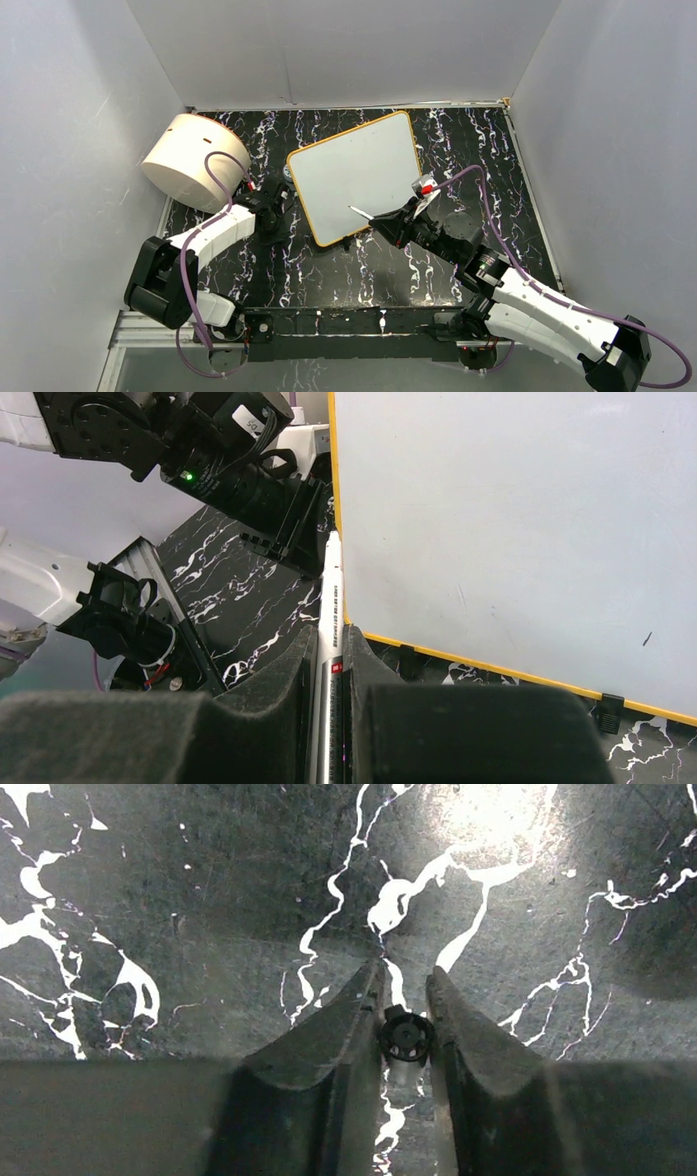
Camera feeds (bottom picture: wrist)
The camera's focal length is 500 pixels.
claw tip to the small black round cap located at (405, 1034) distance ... 0.037 meters.
